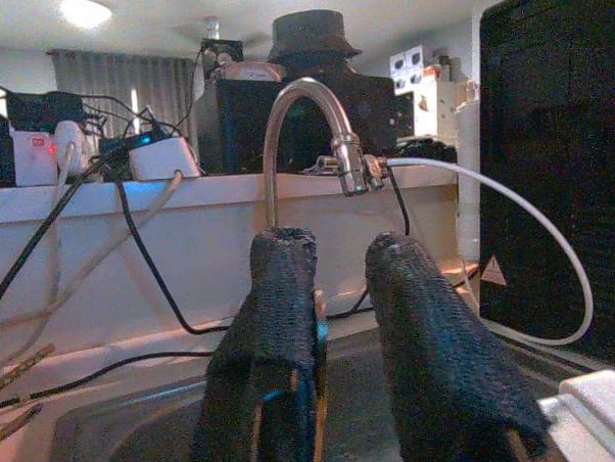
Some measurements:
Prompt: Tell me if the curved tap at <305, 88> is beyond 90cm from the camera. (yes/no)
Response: no

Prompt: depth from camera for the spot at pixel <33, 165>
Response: around 47.6cm

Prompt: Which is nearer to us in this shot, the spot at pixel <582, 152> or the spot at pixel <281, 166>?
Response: the spot at pixel <582, 152>

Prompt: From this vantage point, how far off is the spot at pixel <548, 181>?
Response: around 50.4cm

